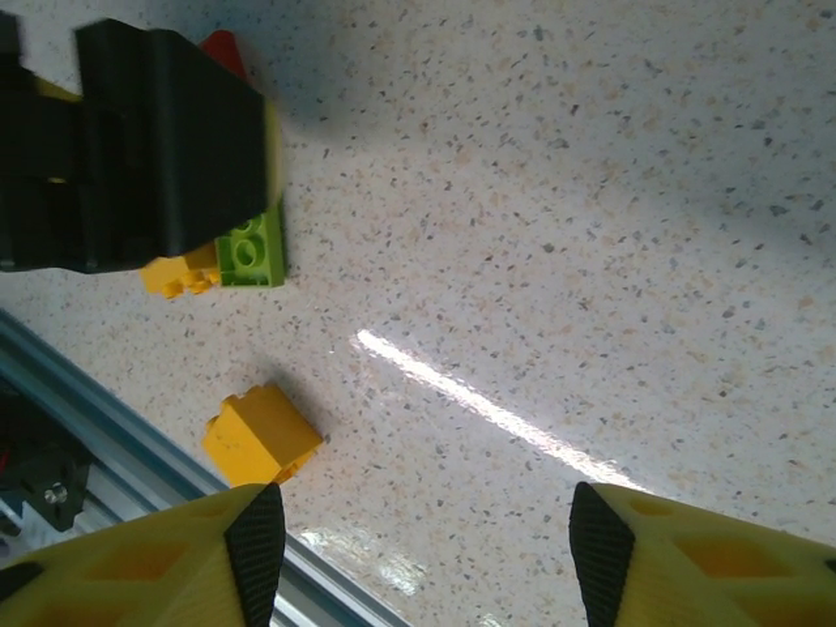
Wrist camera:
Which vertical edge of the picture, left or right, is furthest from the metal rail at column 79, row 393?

Right

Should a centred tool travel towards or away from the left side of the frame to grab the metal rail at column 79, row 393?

Towards

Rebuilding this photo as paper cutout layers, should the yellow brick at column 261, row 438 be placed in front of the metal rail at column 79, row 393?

Yes

